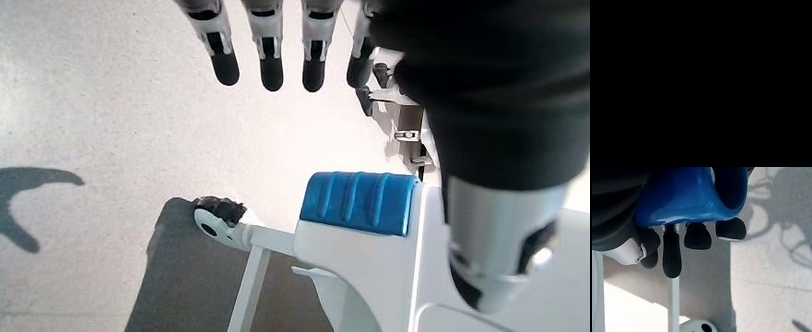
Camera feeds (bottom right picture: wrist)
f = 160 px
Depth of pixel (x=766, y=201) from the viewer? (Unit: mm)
550 millimeters
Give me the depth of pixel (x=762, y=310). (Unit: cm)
55.6 centimeters
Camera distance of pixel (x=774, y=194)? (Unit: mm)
536 millimeters
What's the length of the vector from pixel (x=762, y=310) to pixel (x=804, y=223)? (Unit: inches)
11.3 inches
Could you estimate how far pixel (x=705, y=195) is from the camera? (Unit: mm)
72 millimeters
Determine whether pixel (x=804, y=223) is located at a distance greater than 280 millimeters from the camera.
yes
